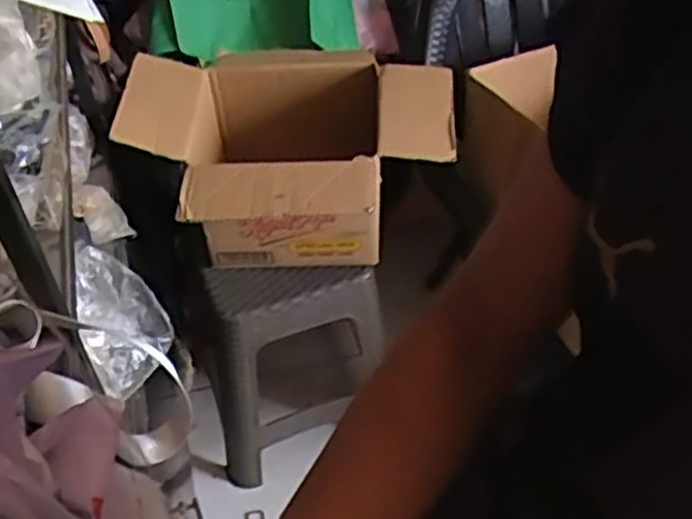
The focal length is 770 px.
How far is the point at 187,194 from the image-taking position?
103.2 centimetres

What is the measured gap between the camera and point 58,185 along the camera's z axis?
0.690m

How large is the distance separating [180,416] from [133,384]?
23.0 centimetres

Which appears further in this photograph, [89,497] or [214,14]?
[214,14]

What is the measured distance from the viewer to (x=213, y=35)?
1.370 metres

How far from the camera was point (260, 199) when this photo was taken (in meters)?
1.020

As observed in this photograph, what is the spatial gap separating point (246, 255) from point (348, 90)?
32.1cm

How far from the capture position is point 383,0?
1530 mm

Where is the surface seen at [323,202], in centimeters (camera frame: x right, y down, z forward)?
(-3.0, -7.5, 101.2)

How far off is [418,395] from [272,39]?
1.176 m

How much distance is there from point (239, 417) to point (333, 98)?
0.581 m

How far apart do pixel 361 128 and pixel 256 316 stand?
38.1cm

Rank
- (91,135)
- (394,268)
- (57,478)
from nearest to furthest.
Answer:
(57,478) → (91,135) → (394,268)

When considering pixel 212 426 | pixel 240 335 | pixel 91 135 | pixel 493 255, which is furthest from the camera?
pixel 212 426

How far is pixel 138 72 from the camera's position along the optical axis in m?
1.127

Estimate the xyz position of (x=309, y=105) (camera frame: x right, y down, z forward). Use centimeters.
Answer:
(-6.0, -25.3, 127.3)

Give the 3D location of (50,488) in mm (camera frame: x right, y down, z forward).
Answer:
(-172, 133, 441)

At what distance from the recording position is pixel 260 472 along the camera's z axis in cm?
144.9

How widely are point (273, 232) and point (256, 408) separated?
35.8cm

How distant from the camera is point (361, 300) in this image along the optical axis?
1257 mm

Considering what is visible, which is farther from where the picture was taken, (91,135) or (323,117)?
(323,117)

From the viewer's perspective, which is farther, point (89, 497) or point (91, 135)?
point (91, 135)

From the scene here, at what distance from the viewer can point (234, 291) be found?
1.221 metres
